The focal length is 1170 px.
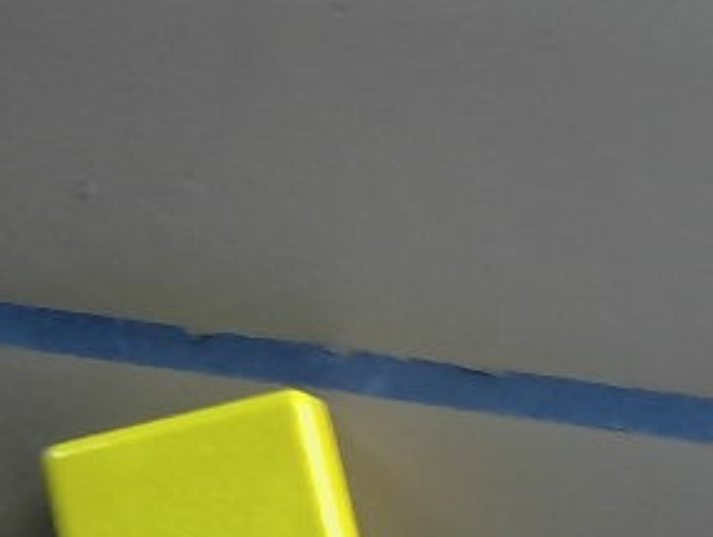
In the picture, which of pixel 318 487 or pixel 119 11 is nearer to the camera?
pixel 318 487

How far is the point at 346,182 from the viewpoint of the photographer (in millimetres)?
262

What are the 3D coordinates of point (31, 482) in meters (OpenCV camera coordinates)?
(-0.072, 0.048, 0.257)

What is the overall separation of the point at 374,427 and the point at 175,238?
6.1 centimetres

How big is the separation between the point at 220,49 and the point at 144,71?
0.70 inches

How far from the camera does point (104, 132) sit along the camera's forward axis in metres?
0.266

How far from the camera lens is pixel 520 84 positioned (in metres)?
0.263

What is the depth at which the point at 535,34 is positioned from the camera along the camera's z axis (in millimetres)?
264

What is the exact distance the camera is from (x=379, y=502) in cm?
25.4

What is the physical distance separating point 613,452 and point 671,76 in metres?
0.084

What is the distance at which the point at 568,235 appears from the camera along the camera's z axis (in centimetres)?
25.9

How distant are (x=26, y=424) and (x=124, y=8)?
3.78 inches

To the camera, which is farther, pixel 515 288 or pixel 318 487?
pixel 515 288

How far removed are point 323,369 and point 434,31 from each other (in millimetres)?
79

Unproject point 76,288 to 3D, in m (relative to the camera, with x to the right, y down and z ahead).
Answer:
(-0.063, 0.005, 0.262)

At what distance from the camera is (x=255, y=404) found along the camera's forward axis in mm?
210

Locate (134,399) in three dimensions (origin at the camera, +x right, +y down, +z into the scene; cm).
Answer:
(-4.9, 2.9, 25.8)

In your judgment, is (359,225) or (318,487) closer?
(318,487)

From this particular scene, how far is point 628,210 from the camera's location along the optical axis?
25.9 cm

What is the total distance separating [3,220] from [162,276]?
0.038 meters

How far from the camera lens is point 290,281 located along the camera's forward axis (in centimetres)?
26.0
